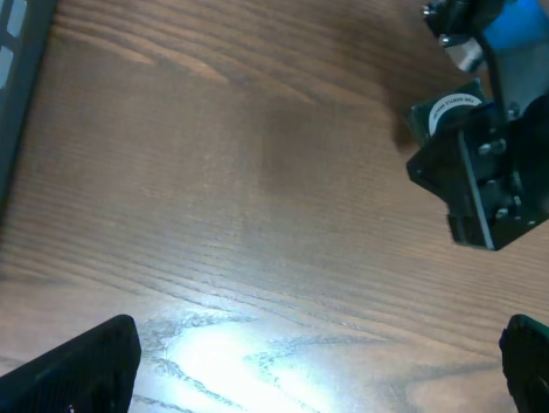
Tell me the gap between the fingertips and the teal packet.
249 mm
